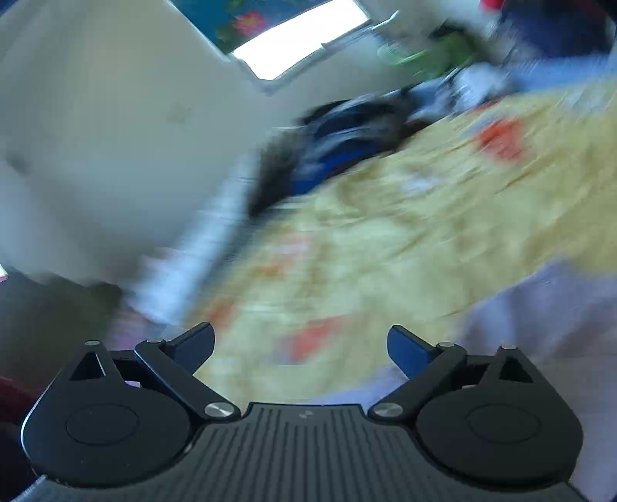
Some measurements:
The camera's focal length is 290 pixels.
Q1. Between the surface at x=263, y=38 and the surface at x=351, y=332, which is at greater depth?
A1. It would be the surface at x=263, y=38.

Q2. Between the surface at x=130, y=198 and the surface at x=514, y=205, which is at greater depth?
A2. It would be the surface at x=130, y=198.

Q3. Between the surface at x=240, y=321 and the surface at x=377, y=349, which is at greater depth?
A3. It would be the surface at x=240, y=321.

